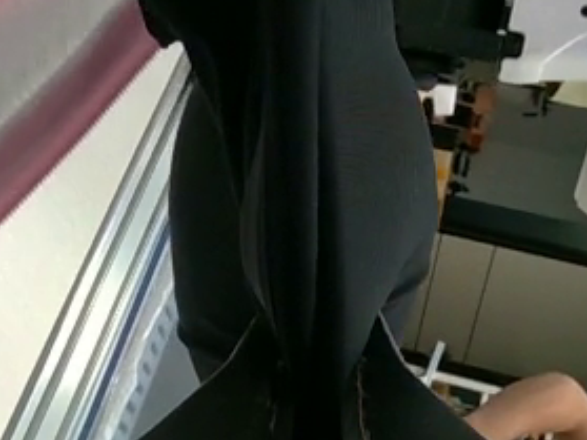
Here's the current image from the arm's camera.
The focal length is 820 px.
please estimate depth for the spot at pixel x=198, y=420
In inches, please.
4
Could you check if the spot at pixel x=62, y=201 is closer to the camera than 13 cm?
No.
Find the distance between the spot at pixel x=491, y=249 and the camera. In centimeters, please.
456
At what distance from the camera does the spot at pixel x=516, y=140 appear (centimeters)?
540
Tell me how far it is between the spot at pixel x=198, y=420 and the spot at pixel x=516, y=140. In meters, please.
5.54
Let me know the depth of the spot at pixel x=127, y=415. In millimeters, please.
438
